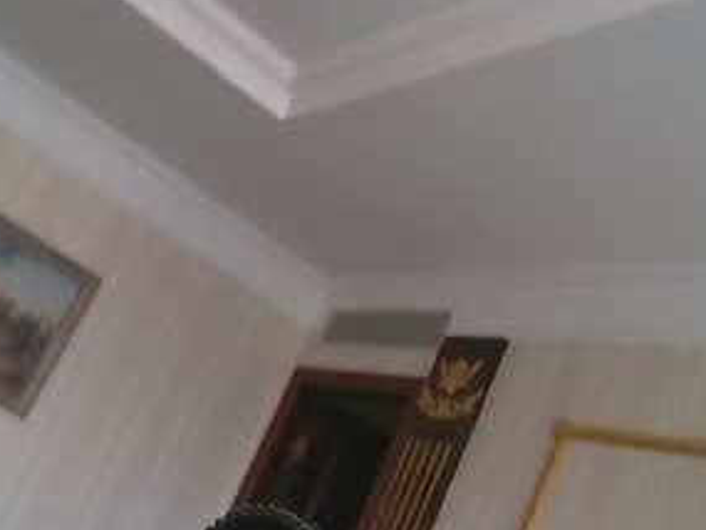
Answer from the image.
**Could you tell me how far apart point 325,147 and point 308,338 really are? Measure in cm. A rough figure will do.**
It comes to 131 centimeters.

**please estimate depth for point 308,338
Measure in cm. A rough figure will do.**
Point 308,338 sits about 427 centimeters away.

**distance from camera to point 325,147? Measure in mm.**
About 3160 millimeters.

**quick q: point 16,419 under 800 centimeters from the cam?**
yes

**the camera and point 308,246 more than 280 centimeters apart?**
yes

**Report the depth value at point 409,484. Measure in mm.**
3264 millimeters from the camera.

